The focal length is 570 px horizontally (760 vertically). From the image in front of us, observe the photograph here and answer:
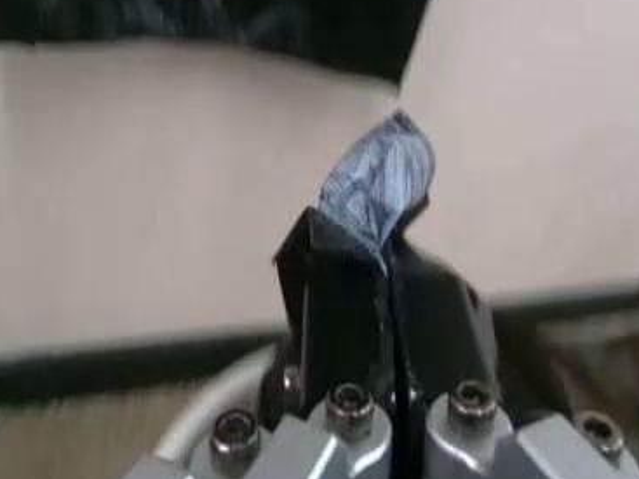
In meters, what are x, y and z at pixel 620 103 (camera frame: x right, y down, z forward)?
(0.385, -0.130, 0.717)

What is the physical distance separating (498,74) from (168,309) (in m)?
0.40

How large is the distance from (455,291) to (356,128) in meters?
0.45

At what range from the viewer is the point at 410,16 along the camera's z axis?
48.3 centimetres

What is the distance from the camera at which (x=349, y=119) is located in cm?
55.2

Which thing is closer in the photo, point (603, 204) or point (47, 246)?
point (47, 246)

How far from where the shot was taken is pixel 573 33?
62.0cm

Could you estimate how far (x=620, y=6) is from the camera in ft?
2.06

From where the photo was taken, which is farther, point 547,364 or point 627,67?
point 547,364

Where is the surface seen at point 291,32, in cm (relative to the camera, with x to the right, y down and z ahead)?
(-2.2, -12.4, 45.2)

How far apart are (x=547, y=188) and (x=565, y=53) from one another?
16.0cm

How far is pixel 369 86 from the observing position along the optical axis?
0.54 meters

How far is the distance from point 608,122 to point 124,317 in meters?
0.62

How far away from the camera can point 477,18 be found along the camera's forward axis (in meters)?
0.56

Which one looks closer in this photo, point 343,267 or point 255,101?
point 343,267

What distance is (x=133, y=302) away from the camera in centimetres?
55.8

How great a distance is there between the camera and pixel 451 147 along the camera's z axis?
633mm

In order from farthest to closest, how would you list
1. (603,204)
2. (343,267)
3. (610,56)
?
(603,204), (610,56), (343,267)

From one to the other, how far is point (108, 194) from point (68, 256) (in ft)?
0.20

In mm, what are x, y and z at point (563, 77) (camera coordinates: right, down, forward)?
(281, -140, 648)

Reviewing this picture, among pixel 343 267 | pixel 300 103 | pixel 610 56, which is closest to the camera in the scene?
pixel 343 267

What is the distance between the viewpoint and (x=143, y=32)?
15.58 inches

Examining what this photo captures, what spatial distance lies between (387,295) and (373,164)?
2.2cm
